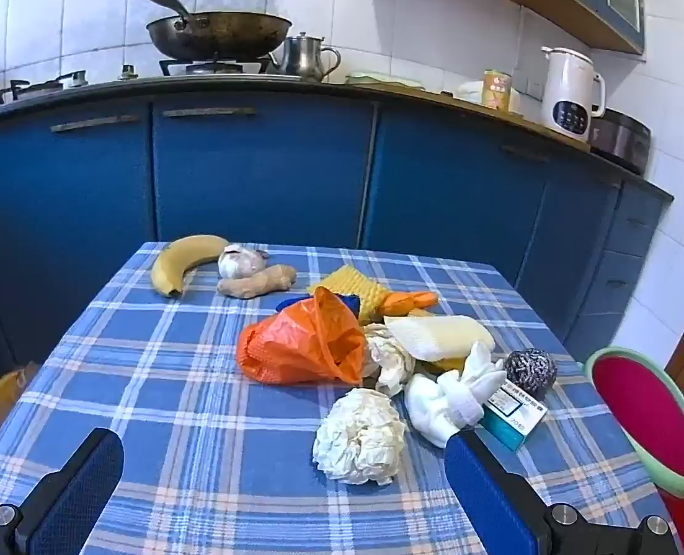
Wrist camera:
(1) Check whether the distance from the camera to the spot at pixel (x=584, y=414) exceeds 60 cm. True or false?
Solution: false
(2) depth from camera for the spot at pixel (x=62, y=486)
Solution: Around 6 cm.
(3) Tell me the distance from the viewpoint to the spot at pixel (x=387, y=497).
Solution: Roughly 21 cm from the viewpoint.
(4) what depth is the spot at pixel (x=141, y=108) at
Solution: The spot at pixel (x=141, y=108) sits about 51 cm away.
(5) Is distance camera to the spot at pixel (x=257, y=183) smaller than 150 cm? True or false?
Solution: true
